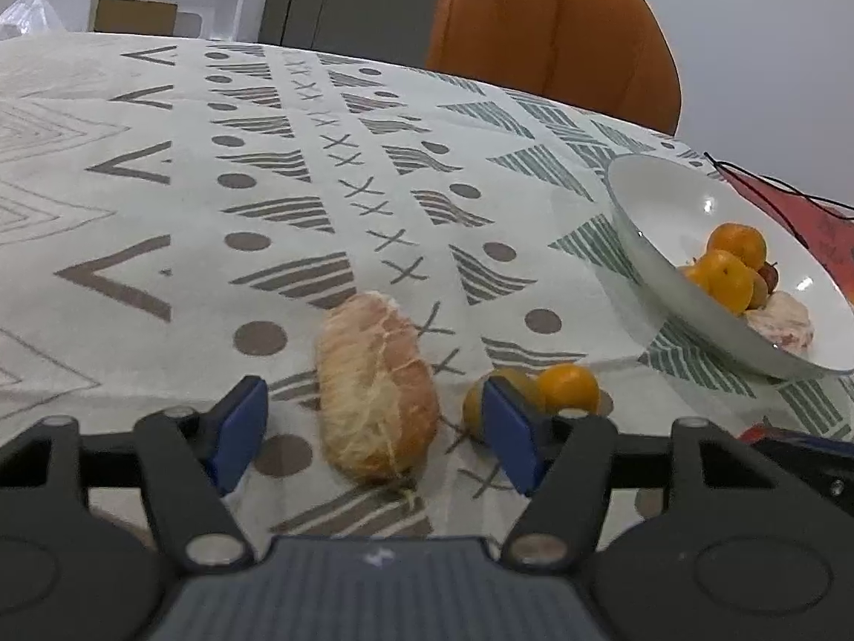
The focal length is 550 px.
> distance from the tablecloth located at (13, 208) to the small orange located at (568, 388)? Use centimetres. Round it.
about 23 centimetres
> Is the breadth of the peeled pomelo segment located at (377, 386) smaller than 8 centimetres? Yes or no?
yes
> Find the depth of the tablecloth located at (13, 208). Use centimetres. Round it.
about 20 centimetres
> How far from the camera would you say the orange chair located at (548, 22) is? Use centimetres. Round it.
about 74 centimetres
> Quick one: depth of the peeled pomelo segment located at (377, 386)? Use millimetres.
about 166 millimetres
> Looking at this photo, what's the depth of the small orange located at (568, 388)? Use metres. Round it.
about 0.18 metres
